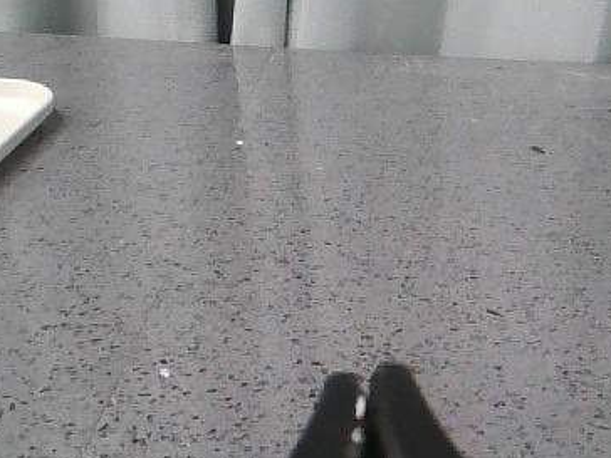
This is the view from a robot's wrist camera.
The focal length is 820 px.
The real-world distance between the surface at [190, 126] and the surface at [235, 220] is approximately 0.12 m.
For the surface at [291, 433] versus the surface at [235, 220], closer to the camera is the surface at [291, 433].
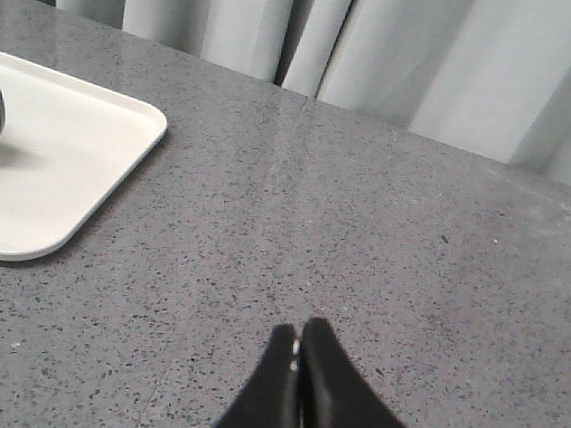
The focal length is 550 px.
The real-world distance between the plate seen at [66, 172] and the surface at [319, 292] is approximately 0.21 m.
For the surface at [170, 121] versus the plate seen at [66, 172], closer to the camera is the plate seen at [66, 172].
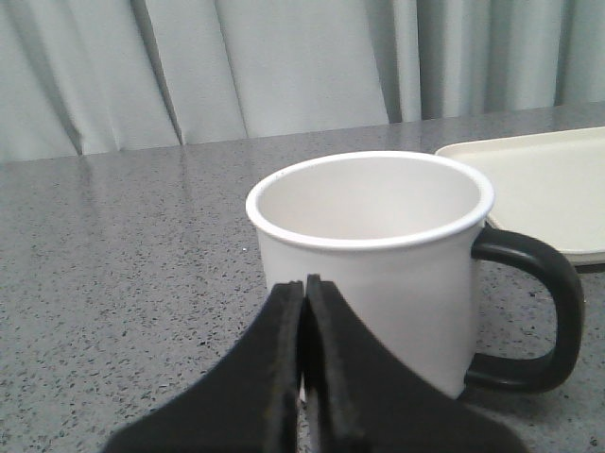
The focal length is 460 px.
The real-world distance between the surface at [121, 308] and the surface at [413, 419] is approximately 0.25 m.
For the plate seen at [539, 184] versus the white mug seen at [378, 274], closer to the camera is the white mug.
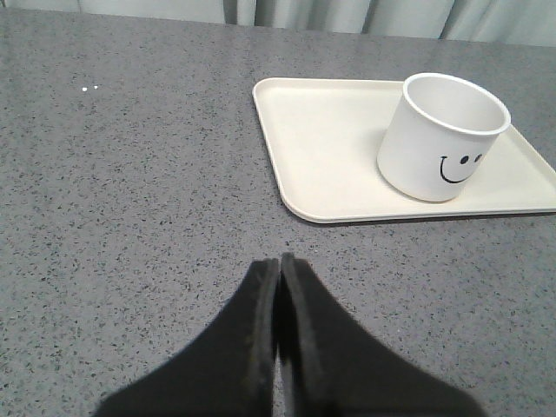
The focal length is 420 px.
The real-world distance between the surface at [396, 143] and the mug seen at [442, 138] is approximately 0.04 m.
